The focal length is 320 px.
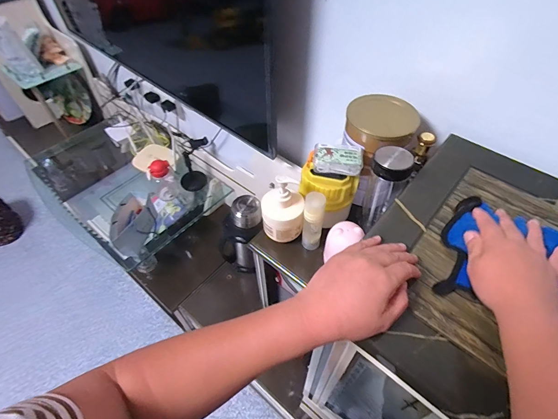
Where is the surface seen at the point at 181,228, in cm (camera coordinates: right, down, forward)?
(-37.9, 7.5, 125.1)

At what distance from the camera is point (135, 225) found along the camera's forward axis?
1122mm

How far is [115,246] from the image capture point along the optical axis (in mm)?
1145

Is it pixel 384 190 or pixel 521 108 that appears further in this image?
pixel 521 108

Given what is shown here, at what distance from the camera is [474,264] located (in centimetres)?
38.7

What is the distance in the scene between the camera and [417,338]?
0.358 meters

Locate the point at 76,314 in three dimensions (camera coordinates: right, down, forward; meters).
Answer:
(-0.961, 0.499, 1.529)

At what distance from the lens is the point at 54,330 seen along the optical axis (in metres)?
1.478

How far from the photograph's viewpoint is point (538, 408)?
26.8 cm

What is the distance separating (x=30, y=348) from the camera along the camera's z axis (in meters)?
1.427

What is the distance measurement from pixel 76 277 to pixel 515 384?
6.039 ft

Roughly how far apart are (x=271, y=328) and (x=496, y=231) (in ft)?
1.014

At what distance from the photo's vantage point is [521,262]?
0.351 metres

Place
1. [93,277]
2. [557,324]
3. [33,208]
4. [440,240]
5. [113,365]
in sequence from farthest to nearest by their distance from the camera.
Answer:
1. [33,208]
2. [93,277]
3. [440,240]
4. [113,365]
5. [557,324]

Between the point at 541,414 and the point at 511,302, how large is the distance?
103 mm

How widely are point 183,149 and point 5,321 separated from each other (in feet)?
3.737

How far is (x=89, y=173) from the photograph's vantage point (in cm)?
196.4

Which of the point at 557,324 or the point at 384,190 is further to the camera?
the point at 384,190

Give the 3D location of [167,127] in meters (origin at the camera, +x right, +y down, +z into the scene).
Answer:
(-0.470, -0.346, 1.342)

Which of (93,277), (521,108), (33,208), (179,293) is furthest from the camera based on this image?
(33,208)

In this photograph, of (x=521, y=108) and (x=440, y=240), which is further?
(x=521, y=108)

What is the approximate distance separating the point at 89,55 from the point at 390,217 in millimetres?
1713

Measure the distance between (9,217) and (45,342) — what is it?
2.293 ft
